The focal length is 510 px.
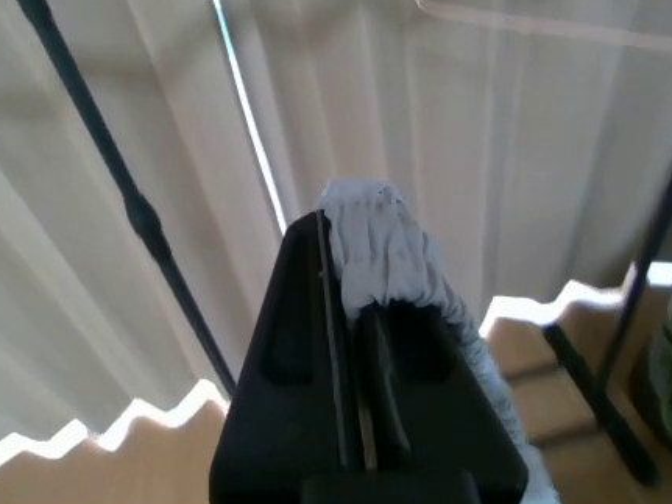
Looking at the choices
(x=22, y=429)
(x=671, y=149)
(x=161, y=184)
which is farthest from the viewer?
(x=22, y=429)

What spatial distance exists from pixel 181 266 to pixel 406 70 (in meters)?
0.550

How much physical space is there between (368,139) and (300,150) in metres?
0.120

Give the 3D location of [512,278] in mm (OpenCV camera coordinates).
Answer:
(415, 62, 1236)

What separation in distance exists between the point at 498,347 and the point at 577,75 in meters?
0.689

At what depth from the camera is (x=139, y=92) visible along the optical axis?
29.77 inches

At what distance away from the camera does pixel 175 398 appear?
1.282 metres

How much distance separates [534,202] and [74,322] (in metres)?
1.000

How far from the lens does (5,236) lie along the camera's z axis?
0.867 meters

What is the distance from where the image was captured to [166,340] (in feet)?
3.792

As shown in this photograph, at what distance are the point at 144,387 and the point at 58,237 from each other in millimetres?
516

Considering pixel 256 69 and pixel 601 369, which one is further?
pixel 601 369

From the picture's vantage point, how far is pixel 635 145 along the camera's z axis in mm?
1011

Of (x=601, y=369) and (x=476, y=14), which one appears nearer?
(x=476, y=14)

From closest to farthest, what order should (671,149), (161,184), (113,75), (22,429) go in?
(113,75) → (161,184) → (671,149) → (22,429)

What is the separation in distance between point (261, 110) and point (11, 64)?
0.358 m

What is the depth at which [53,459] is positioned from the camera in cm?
125.0

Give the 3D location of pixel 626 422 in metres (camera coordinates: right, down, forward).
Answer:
(0.623, 0.367, 1.131)

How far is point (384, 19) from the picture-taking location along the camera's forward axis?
74.9 cm

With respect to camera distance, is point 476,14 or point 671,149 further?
point 671,149

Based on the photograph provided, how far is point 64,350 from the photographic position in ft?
3.584

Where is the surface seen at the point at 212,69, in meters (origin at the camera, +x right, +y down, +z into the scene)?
(-0.185, -0.273, 0.738)

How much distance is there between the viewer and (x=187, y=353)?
1.200 m
